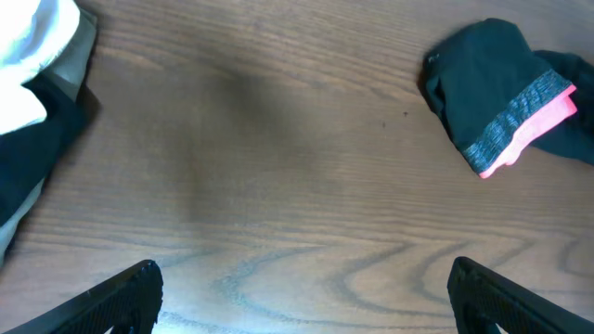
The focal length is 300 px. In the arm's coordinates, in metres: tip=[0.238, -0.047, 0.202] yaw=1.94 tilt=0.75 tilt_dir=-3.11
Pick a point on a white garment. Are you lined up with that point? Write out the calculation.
White garment: pixel (38, 21)
Going straight down, the gripper lands at: (233, 251)
Error right in the image: about -0.156 m
Error up in the image: about 0.160 m
Image right, in the arm's axes = (cos(yaw), sin(yaw)) = (cos(1.94), sin(1.94)) = (-0.361, 0.933)
Image up, in the arm's axes = (-sin(yaw), cos(yaw)) = (-0.933, -0.361)
Move = error right * image right + error up * image up = -0.156 * (-0.361, 0.933) + 0.160 * (-0.933, -0.361) = (-0.093, -0.203) m
Target = tip + move = (0.238, -0.047) + (-0.093, -0.203) = (0.145, -0.250) m
Length of the move = sqrt((-0.093)^2 + (-0.203)^2) = 0.223 m
Lined up (within 0.02 m)? 0.223 >= 0.02, so no
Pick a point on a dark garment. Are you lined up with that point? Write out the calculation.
Dark garment: pixel (489, 83)
Going straight down, the gripper lands at: (233, 251)
Error right in the image: about 0.311 m
Error up in the image: about 0.214 m
Image right, in the arm's axes = (cos(yaw), sin(yaw)) = (cos(1.94), sin(1.94)) = (-0.361, 0.933)
Image up, in the arm's axes = (-sin(yaw), cos(yaw)) = (-0.933, -0.361)
Move = error right * image right + error up * image up = 0.311 * (-0.361, 0.933) + 0.214 * (-0.933, -0.361) = (-0.312, 0.213) m
Target = tip + move = (0.238, -0.047) + (-0.312, 0.213) = (-0.074, 0.166) m
Length of the move = sqrt((-0.312)^2 + 0.213^2) = 0.378 m
Lined up (within 0.02 m)? 0.378 >= 0.02, so no
